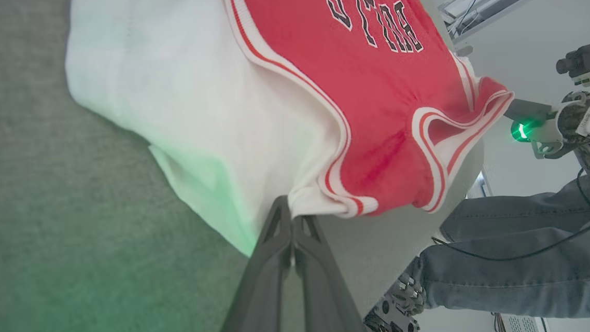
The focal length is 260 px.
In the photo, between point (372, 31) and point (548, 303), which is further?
point (548, 303)

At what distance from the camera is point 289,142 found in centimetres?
12.3

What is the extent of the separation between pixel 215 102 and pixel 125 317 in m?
0.085

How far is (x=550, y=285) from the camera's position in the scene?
0.461 metres

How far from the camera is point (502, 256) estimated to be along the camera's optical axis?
535mm

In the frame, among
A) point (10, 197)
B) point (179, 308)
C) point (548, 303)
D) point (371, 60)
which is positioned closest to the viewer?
point (10, 197)

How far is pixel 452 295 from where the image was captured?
56.2cm

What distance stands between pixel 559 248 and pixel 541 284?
7.9 centimetres

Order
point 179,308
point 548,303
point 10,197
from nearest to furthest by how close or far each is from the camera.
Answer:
point 10,197 < point 179,308 < point 548,303

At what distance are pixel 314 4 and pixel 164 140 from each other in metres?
0.138

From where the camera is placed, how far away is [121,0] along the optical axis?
0.297 feet

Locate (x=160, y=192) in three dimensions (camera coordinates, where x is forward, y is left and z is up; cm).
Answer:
(9.7, 5.1, -1.0)

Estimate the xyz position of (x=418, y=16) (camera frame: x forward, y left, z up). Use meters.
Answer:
(0.285, -0.142, 0.172)

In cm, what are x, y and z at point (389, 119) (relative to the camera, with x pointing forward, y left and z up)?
(18.1, -6.7, 3.4)

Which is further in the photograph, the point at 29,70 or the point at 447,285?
the point at 447,285

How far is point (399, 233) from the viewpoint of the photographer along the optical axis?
0.207 metres

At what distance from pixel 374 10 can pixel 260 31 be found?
14.1cm

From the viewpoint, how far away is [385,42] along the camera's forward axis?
0.717 feet

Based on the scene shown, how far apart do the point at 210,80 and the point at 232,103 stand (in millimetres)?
13

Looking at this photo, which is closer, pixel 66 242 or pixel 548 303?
pixel 66 242

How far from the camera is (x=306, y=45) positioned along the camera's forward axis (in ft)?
0.501

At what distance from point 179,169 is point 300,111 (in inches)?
2.61

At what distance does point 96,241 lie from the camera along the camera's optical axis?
84 millimetres
